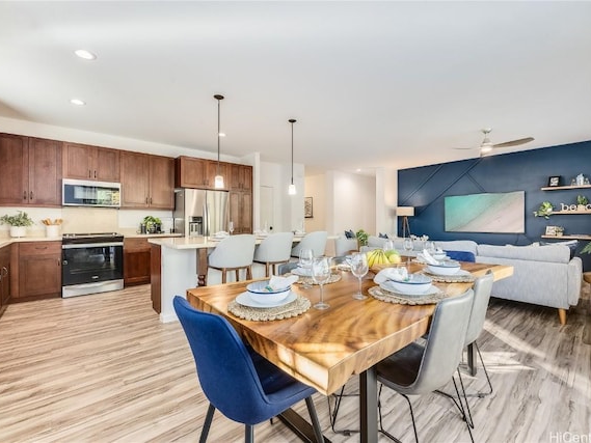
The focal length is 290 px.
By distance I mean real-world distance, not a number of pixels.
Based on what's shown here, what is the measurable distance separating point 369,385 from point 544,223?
6.44 metres

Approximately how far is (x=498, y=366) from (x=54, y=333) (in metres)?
3.93

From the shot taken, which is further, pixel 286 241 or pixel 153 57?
pixel 286 241

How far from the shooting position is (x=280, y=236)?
329 cm

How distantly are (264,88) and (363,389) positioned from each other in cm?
285

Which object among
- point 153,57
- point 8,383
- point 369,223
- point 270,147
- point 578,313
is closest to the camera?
point 8,383

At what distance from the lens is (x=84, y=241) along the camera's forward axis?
408 centimetres

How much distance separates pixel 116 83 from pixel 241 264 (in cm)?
220

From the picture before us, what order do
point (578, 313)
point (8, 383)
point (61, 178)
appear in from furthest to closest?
point (61, 178), point (578, 313), point (8, 383)

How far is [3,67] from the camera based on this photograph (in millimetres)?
2652

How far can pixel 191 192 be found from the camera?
16.4 ft

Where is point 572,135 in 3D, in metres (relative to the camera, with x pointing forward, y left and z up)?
(4.67, -4.62, 1.43)

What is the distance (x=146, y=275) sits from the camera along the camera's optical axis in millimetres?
4734

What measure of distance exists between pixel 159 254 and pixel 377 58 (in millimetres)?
2904

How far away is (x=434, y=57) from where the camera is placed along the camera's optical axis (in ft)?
7.87

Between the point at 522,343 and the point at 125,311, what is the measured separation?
4.15 meters

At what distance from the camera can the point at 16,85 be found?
119 inches

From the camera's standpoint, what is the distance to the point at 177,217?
205 inches

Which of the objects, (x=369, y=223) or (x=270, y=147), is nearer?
(x=270, y=147)

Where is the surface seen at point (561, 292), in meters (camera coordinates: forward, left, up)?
(2.94, -2.79, -0.74)

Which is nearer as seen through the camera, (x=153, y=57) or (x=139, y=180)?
(x=153, y=57)

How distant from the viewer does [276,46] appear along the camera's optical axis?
2254 millimetres

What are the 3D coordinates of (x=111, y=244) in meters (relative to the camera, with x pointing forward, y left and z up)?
(4.28, 2.69, -0.34)
